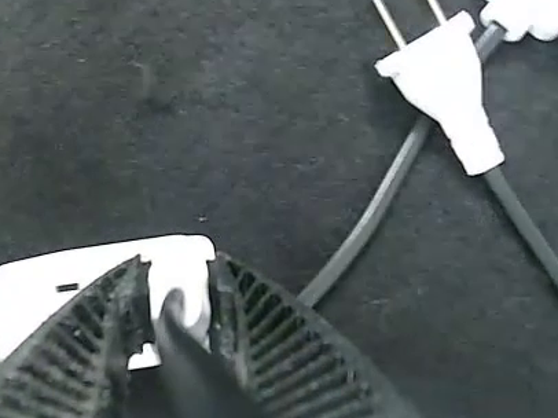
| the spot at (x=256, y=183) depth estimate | 7 inches |
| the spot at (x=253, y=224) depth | 7 inches |
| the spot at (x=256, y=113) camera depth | 7 inches |
